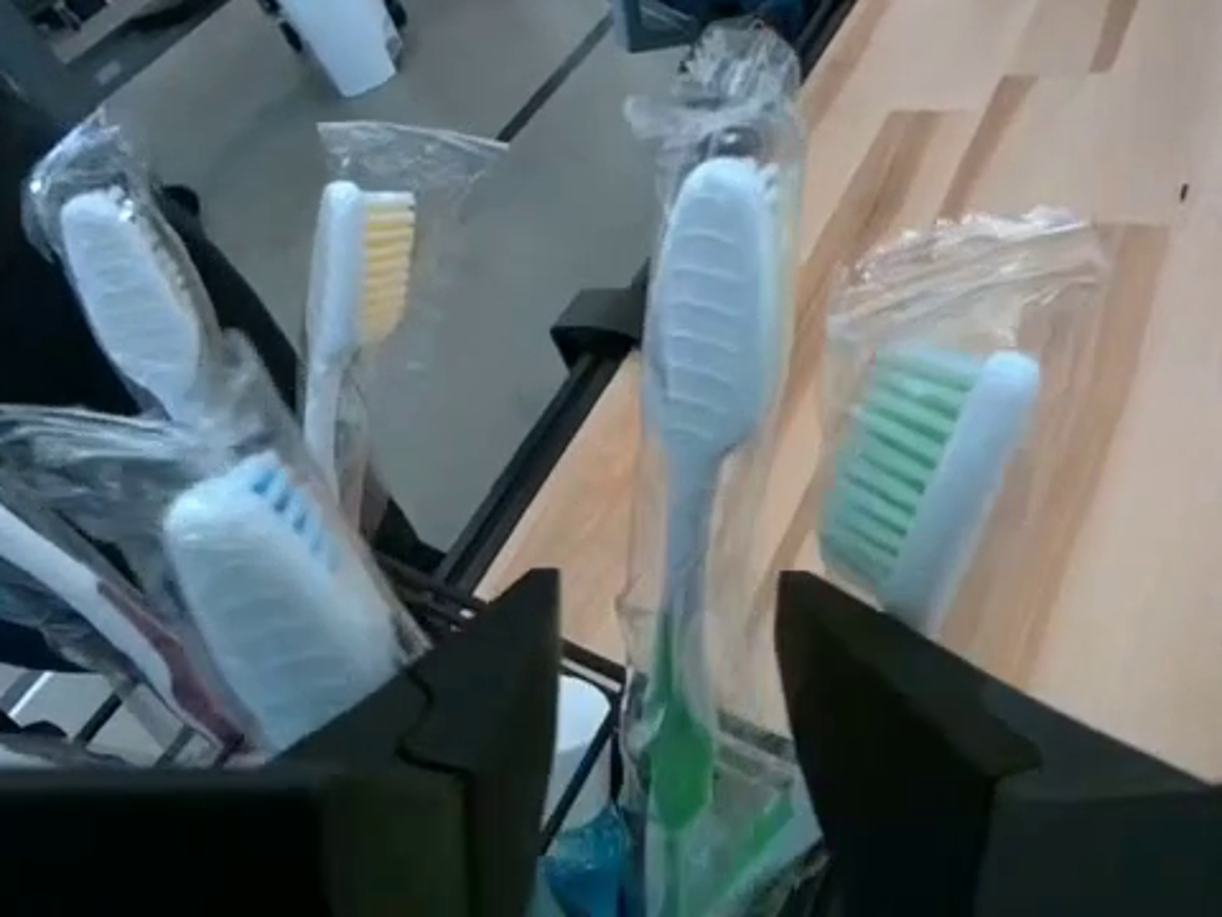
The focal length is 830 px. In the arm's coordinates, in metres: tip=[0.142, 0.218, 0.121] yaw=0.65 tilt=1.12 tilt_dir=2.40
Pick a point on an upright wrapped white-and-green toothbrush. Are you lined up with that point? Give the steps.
Upright wrapped white-and-green toothbrush: at (711, 334)
Spot straight below the gripper: (828, 882)
Error right in the image ~ 0.014 m, after correcting for the viewing angle (in raw pixels, the point is left of the landing spot)
Error up in the image ~ 0.016 m
Image right, in the arm's axes = (cos(yaw), sin(yaw)) = (cos(0.65), sin(0.65)) = (0.796, 0.605)
Image up, in the arm's axes = (-sin(yaw), cos(yaw)) = (-0.605, 0.796)
Move = error right * image right + error up * image up = 0.014 * (0.796, 0.605) + 0.016 * (-0.605, 0.796) = (0.001, 0.021) m
Target = tip + move = (0.142, 0.218) + (0.001, 0.021) = (0.143, 0.239) m
Length of the move = sqrt(0.001**2 + 0.021**2) = 0.021 m
Lined up (within 0.02 m)? 0.021 >= 0.02, so no
